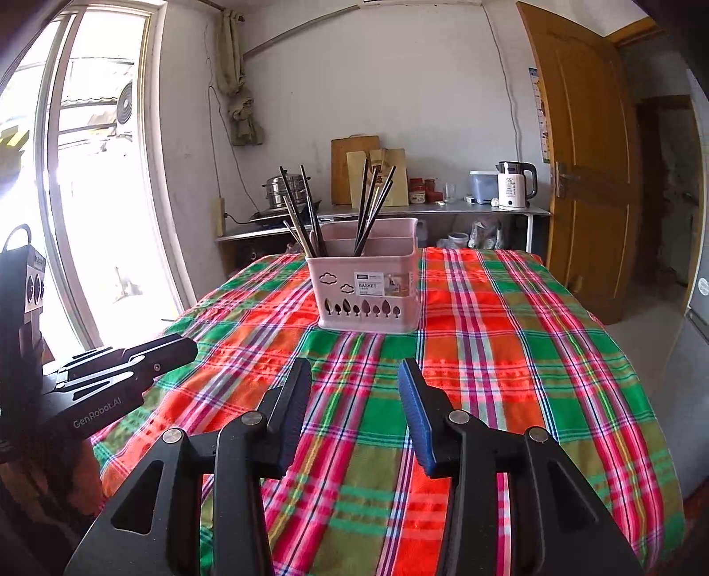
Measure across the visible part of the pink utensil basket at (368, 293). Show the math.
Physical size ≈ 14.5 cm
Opposite edges: (311, 279), (418, 275)
Size in pixels = sqrt((418 - 311)^2 + (279 - 275)^2) = 107 px
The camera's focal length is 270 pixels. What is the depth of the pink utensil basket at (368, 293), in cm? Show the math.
Distance = focal length * physical size / size in pixels = 270 * 14.5 / 107 = 36.6 cm
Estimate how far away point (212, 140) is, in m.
1.305
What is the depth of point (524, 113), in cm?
115.8
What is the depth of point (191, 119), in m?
1.110
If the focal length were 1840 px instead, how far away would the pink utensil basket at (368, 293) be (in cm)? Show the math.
Distance = focal length * physical size / size in pixels = 1840 * 14.5 / 107 = 249.3 cm
